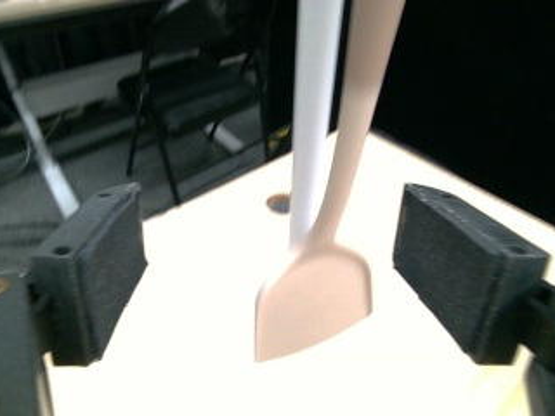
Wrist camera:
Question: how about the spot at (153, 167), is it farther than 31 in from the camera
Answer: yes

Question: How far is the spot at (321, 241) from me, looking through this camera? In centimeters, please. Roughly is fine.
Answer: about 24 cm

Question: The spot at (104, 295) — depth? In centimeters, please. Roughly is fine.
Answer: about 8 cm

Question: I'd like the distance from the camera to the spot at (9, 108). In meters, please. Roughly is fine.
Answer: about 1.57 m

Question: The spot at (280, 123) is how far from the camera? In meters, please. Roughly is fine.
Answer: about 1.67 m

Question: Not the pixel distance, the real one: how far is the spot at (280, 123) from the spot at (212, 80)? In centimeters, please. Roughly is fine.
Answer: about 44 cm

